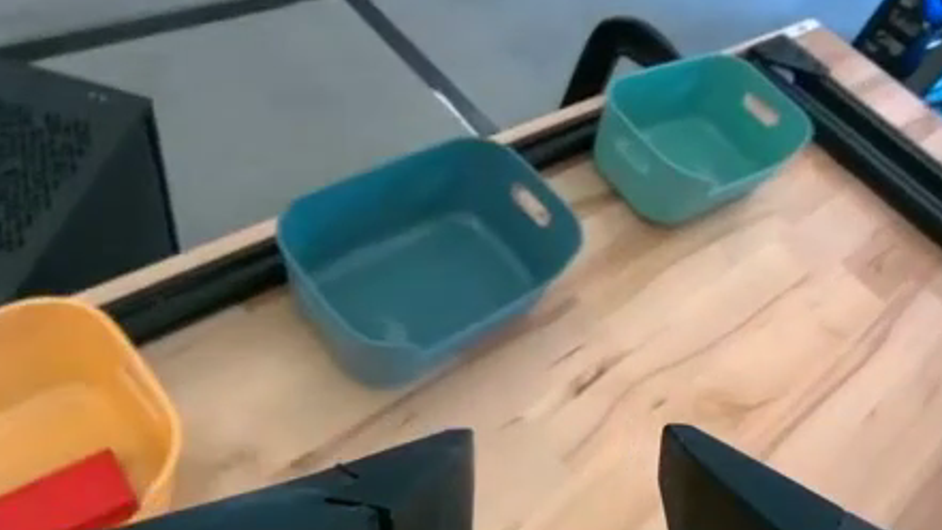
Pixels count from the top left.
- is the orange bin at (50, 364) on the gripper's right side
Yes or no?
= no
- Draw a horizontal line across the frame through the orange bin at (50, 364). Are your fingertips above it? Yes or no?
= no
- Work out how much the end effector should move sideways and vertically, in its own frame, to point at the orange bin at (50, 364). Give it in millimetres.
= left 215, down 61
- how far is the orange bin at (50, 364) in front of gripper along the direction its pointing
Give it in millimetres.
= 190
